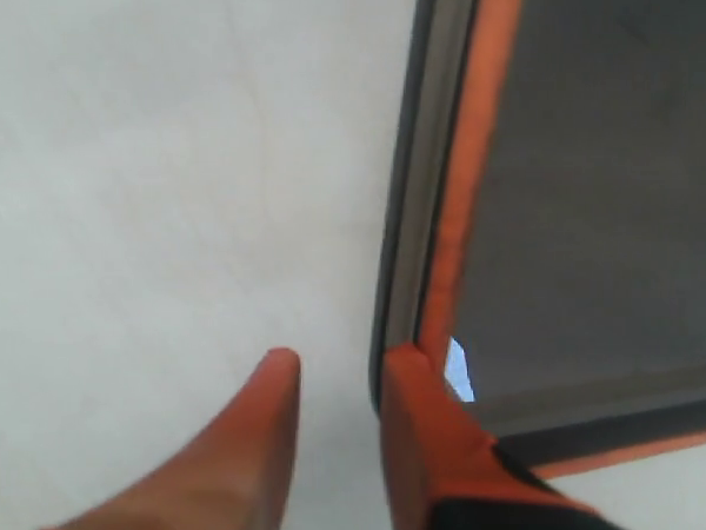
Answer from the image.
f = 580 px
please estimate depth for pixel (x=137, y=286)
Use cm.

15.5 cm

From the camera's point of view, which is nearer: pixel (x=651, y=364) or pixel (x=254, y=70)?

Pixel (x=254, y=70)

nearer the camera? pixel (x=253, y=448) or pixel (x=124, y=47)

Pixel (x=253, y=448)

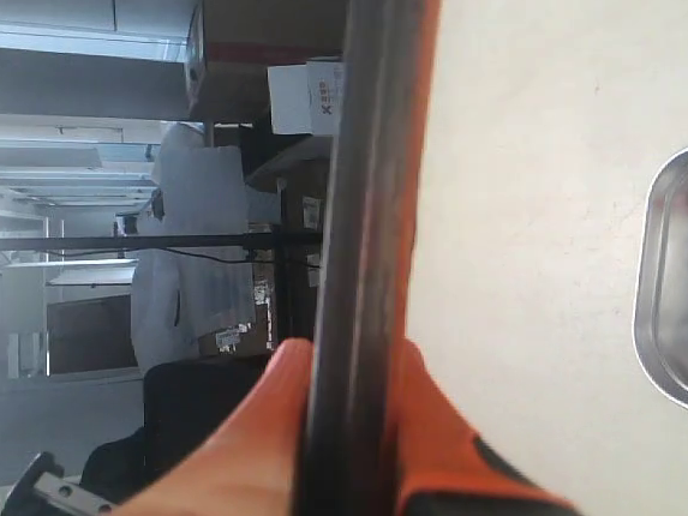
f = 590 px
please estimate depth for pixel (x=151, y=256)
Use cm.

233.2 cm

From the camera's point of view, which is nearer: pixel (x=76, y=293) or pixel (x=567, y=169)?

Pixel (x=567, y=169)

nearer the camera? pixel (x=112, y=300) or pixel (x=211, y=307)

Pixel (x=211, y=307)

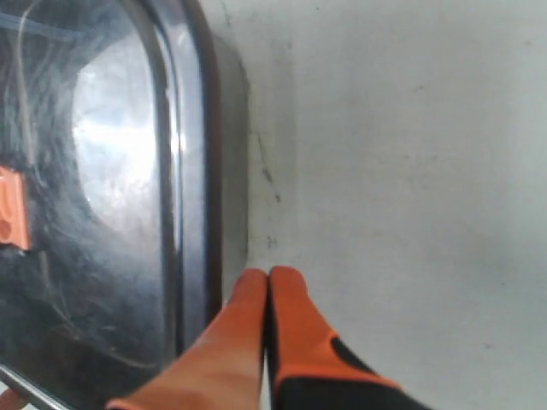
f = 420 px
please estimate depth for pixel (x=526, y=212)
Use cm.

12.7 cm

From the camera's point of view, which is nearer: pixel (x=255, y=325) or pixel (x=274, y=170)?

Pixel (x=255, y=325)

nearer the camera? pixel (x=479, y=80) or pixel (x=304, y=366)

Pixel (x=304, y=366)

